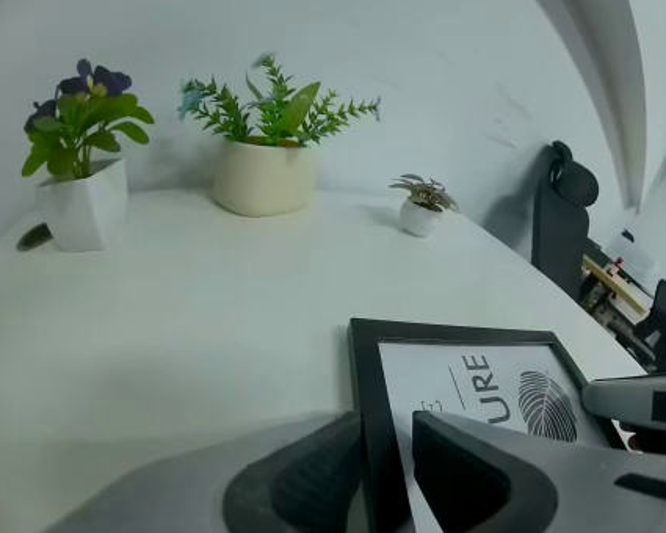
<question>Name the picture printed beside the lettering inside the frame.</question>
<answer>A dark veined leaf</answer>
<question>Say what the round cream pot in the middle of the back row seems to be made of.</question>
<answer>It seems to be made of smooth ceramic or plastic.</answer>
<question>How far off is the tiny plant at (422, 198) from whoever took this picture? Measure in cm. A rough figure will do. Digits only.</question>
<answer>29</answer>
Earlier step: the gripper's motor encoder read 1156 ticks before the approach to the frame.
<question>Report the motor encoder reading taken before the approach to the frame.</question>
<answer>1156 ticks</answer>
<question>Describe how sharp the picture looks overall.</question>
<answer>Slightly soft and grainy</answer>
